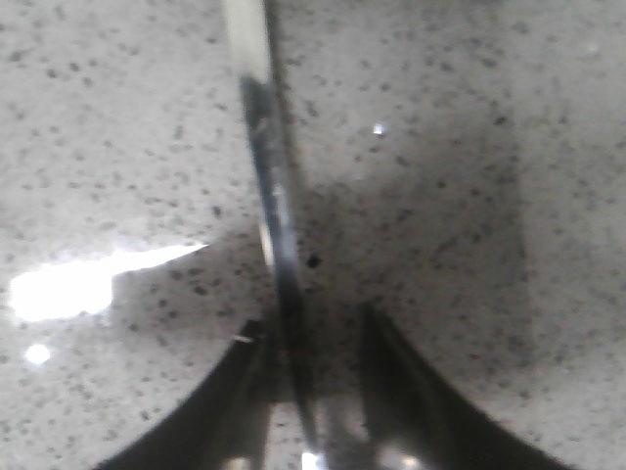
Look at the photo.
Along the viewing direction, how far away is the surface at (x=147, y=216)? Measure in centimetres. Roughly 11.7 centimetres from the viewpoint.
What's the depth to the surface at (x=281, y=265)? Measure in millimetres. It's roughly 119 millimetres from the lens.
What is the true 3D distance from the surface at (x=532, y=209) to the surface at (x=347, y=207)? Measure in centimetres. Close to 4.6 centimetres.
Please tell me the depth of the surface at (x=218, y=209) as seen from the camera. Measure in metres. I'd say 0.117 metres.
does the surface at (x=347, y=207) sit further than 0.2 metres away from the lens No.
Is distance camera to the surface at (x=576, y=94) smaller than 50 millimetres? No.
